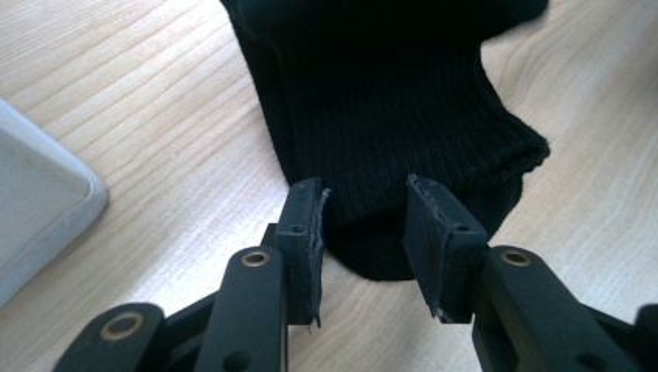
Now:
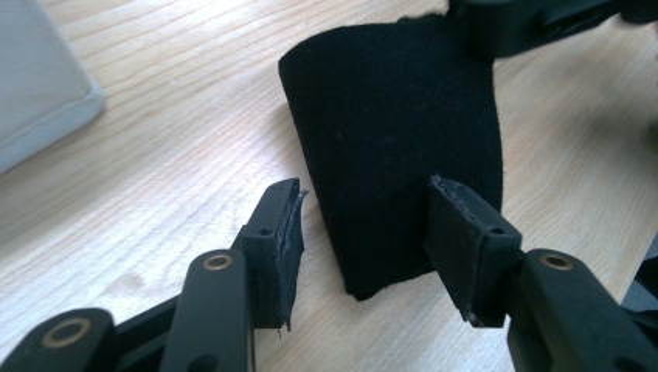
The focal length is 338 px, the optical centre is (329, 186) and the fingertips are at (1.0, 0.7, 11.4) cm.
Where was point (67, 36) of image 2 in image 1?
[67, 127]
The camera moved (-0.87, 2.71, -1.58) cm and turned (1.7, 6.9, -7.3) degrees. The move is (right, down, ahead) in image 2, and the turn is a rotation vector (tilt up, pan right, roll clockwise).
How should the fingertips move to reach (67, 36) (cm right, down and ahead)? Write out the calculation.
Match in image 1: (67, 127)
Lens distortion: small
Without the rotation = (67, 127) rotated by (-1.7, -6.9, 7.3) degrees = (7, 93)
Parallax in x = 7 - 67 = -60 px
Pixels from centre = 7 - 329 = -322 px
Depth = (focal length * move right - pixels from centre * move ahead) / parallax = (338 * (-0.87) - (-322) * (-1.58)) / (-60) = (-294.06 - 508.76) / (-60) = -802.82 / (-60) = 13.4 cm
Right of the camera = (x - centre x) * depth / focal length = (67 - 329) * 13.4 / 338 = -10.4 cm
Down from the camera = (y - centre y) * depth / focal length = (36 - 186) * 13.4 / 338 = -5.9 cm
From the fingertips = (right, down, depth) - fingertips = (-10.4, -5.9, 13.4) - (1.0, 0.7, 11.4) = (-11.4, -6.6, 2.0) cm
Is that point where the fingertips would close? no
